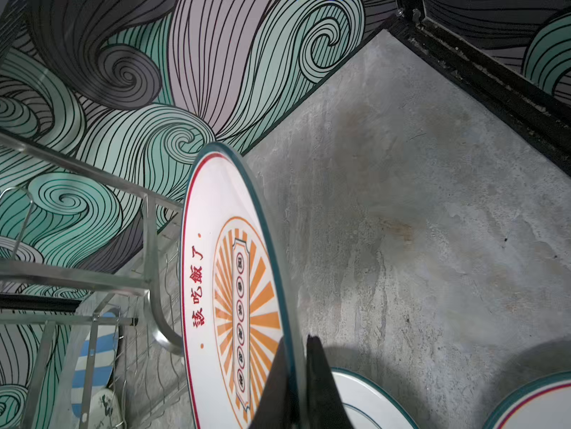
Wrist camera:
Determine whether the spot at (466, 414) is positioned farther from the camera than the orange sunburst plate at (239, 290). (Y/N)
Y.
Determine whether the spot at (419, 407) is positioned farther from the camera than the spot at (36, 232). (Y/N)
N.
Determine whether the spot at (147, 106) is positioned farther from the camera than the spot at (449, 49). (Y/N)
Y.
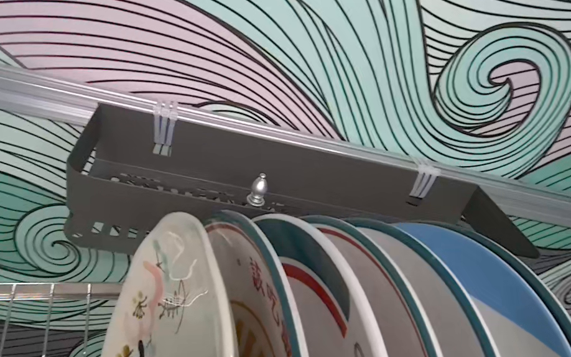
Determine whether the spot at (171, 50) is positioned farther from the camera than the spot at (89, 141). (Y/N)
Y.
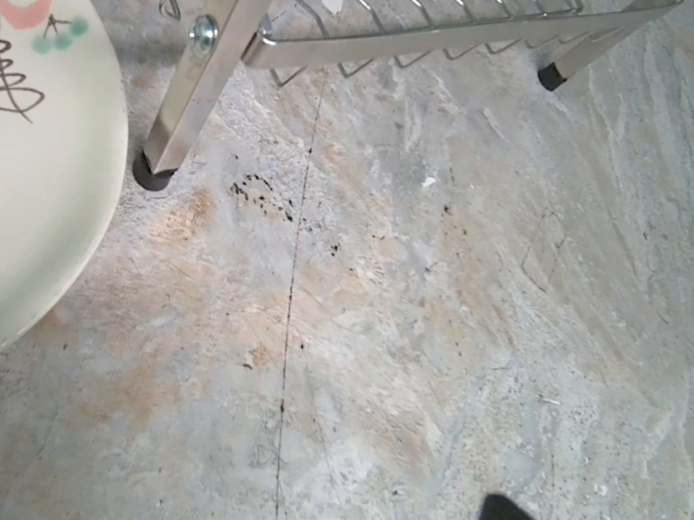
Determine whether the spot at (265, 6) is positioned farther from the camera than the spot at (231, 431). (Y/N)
N.
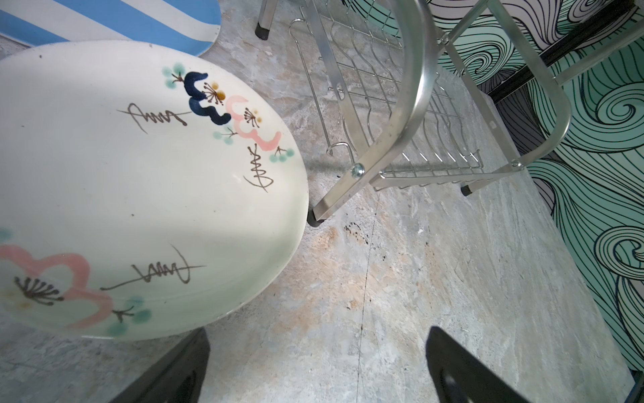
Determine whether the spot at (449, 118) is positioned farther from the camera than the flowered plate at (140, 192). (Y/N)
Y.
